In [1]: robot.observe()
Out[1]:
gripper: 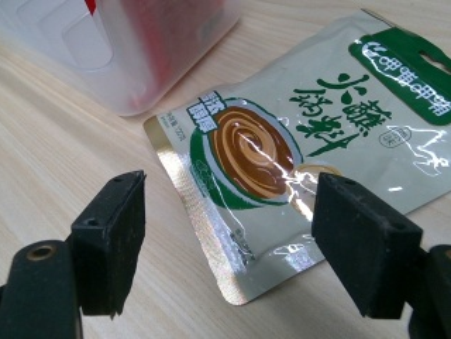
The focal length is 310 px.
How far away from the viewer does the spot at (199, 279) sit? approx. 14.7 cm
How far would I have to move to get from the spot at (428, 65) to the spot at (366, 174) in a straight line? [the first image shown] approx. 8.4 cm
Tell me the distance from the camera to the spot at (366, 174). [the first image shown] approx. 15.9 cm
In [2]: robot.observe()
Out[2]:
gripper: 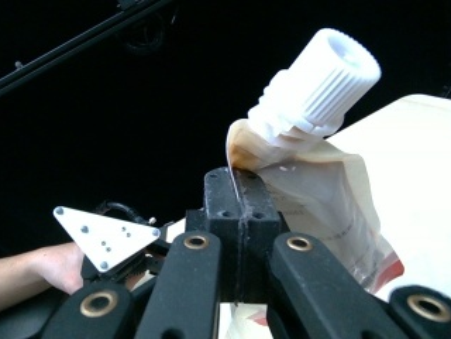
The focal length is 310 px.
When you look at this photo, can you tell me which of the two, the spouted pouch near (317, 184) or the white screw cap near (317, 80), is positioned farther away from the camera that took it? the spouted pouch
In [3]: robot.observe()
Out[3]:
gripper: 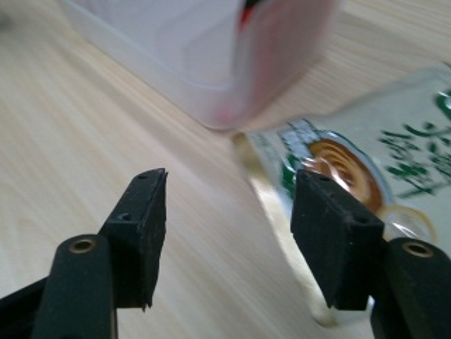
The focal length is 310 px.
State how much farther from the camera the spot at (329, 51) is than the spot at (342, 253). approx. 18.2 cm
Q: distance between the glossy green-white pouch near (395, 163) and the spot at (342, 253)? approx. 13.6 cm
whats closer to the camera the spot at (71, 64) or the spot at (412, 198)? the spot at (412, 198)
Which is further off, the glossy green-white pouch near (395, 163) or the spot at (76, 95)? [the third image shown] the spot at (76, 95)
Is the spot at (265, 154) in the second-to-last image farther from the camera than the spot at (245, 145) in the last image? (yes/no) no
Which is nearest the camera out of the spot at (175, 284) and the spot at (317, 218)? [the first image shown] the spot at (317, 218)
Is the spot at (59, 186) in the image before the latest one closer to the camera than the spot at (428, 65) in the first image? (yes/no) no
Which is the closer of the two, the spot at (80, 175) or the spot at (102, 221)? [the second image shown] the spot at (102, 221)
